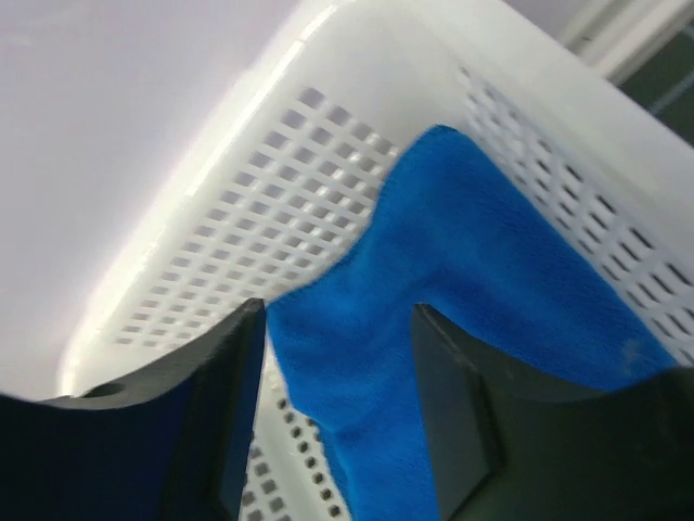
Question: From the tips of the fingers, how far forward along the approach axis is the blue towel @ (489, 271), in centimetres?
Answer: 1.4 cm

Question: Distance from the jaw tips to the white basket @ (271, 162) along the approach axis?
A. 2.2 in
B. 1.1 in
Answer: A. 2.2 in

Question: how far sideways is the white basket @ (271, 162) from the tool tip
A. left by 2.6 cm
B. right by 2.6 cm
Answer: A. left by 2.6 cm

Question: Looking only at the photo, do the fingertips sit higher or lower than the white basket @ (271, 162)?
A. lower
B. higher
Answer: A. lower

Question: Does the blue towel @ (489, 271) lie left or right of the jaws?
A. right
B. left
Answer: A. right

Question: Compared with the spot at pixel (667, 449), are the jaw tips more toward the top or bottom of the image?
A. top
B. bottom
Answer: A. top

